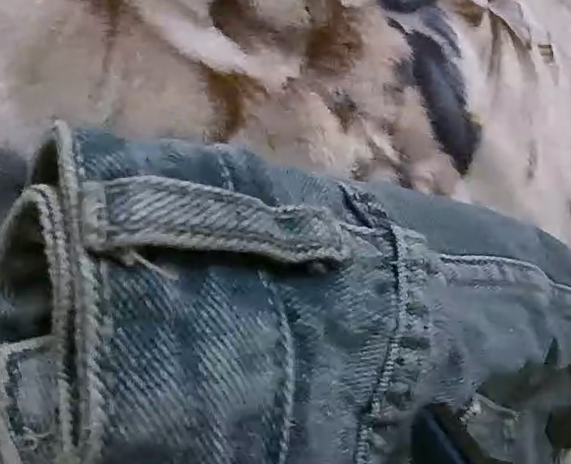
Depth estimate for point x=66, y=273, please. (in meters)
0.069m
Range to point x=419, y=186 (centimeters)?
17.6cm
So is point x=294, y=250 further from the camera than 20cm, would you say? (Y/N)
N
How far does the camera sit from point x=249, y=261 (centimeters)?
8.4cm
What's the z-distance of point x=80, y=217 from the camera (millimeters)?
69mm
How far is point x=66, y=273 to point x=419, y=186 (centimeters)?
13.5cm
